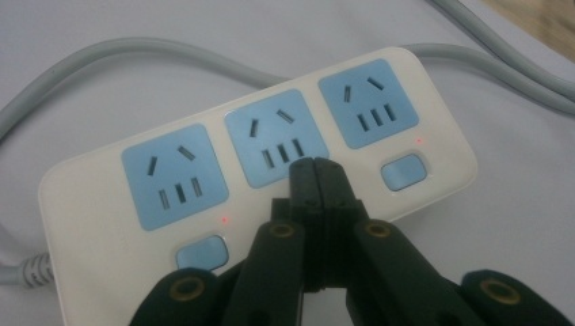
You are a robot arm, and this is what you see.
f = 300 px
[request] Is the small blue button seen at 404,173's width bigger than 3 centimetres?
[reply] no
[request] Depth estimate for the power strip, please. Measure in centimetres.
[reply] 11.1 centimetres
